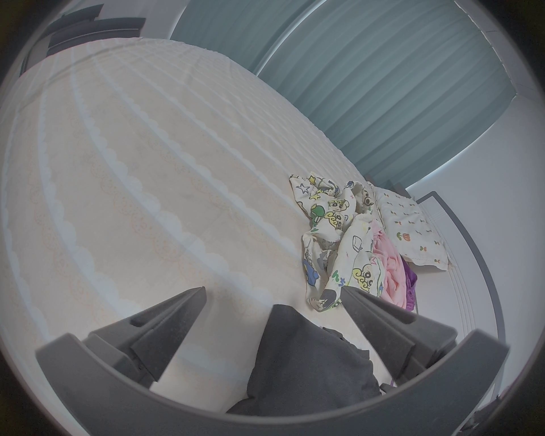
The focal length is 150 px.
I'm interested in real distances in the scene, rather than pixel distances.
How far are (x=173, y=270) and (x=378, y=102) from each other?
1.57 meters

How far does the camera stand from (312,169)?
39.0cm

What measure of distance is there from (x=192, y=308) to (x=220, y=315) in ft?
0.16

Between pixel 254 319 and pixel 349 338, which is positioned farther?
pixel 349 338

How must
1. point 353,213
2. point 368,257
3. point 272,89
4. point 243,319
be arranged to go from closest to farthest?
point 243,319
point 368,257
point 353,213
point 272,89

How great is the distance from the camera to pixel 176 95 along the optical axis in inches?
8.18

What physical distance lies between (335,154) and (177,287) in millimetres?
870

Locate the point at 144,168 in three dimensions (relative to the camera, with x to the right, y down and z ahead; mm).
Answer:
(-138, -53, 123)

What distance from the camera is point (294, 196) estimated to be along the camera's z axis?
0.26 m

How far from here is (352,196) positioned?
25.4cm

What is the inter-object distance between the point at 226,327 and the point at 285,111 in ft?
2.56

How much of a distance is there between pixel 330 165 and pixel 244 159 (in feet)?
1.44

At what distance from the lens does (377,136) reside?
102.0 cm

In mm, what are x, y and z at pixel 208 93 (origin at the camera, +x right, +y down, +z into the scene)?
(-156, -308, 279)

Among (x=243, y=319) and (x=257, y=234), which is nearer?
(x=243, y=319)

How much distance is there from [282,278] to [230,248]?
71 millimetres

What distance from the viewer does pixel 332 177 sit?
1.571 feet

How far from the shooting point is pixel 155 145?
142mm

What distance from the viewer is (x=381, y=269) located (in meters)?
0.21

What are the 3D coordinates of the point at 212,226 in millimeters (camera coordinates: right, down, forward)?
(-62, 8, 146)

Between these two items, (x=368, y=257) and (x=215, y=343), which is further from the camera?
(x=368, y=257)

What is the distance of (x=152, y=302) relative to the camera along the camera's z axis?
0.273 feet

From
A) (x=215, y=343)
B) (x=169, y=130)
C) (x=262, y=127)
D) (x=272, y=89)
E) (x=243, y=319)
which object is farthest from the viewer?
(x=272, y=89)
